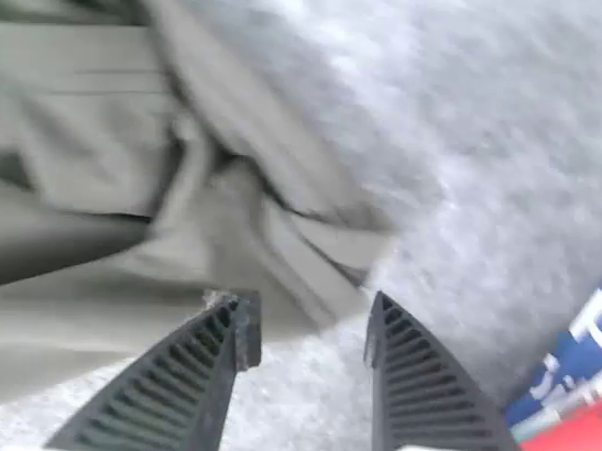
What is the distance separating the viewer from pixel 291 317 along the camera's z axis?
7.20 inches

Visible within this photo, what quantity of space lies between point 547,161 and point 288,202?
98mm

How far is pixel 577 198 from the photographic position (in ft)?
0.625

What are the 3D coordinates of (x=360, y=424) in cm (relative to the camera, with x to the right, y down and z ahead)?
(2.8, 9.4, 23.5)

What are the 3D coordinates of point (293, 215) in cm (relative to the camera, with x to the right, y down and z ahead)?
(-0.3, -0.4, 17.0)

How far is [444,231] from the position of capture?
19.6cm

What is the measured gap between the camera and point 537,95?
0.576 feet

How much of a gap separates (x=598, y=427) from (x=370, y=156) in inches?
4.74

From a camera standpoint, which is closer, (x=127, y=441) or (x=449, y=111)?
(x=127, y=441)

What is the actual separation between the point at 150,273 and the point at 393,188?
0.094 metres

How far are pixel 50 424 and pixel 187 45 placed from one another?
193mm

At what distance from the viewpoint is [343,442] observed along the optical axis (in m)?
0.240

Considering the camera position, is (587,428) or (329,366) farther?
(329,366)

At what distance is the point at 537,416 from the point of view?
20.4 centimetres

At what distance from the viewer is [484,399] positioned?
0.090 metres

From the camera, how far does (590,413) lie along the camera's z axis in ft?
0.574

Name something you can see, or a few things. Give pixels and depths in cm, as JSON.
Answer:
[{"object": "blue-and-white garment", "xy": [581, 347], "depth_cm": 19.8}]

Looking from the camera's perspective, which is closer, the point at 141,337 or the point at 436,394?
the point at 436,394
